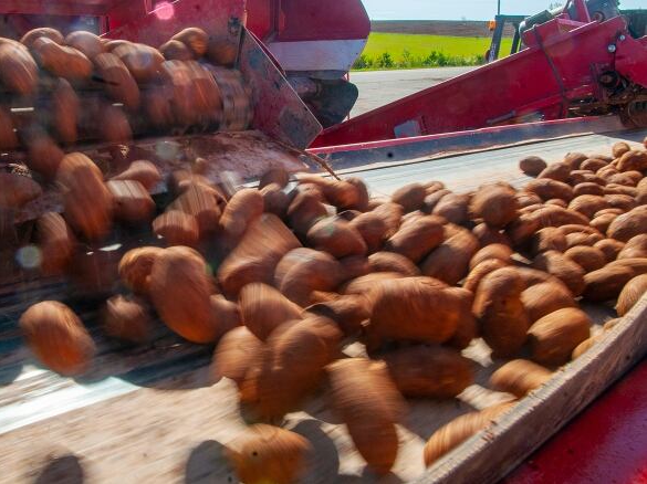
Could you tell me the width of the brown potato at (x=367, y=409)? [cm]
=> 5.5
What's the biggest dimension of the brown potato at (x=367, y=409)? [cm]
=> 10.0
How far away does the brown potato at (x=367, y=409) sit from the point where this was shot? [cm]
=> 82.8
